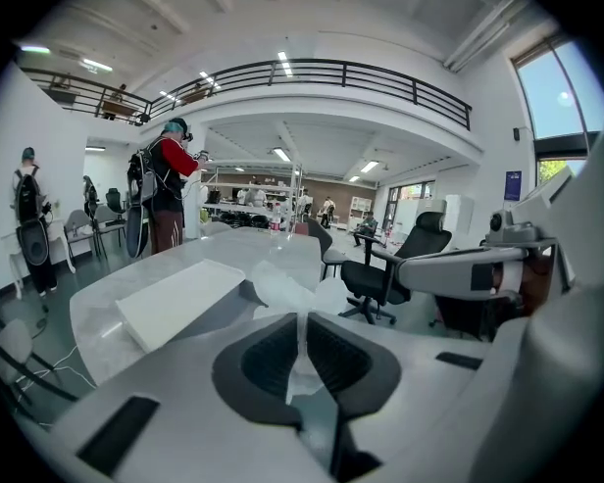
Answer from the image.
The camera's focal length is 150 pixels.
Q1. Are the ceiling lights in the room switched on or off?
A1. Switched on.

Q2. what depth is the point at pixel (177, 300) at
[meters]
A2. 0.21

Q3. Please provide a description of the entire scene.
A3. A gripper with dark, ridged fingers is positioned at a pale table on which a shallow white object rests. Beyond it is a spacious white room with black office chairs, several people, and an upper level bordered by a dark railing. A person wearing a red and black top and a backpack stands on the left, and a tall window admits daylight on the right.

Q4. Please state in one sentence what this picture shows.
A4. The picture is a wide-angle view from a gripper over a pale table in a bright, open workspace, with a person in a red and black top standing on the left and office chairs beyond the table.

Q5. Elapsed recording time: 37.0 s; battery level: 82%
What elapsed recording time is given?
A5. 37.0 s

